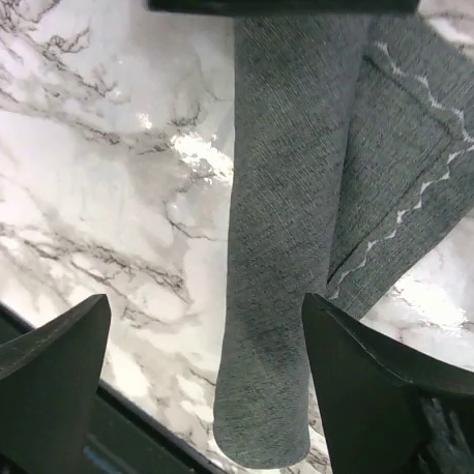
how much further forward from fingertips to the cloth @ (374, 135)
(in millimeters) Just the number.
84
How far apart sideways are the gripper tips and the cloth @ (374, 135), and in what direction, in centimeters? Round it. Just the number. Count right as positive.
8
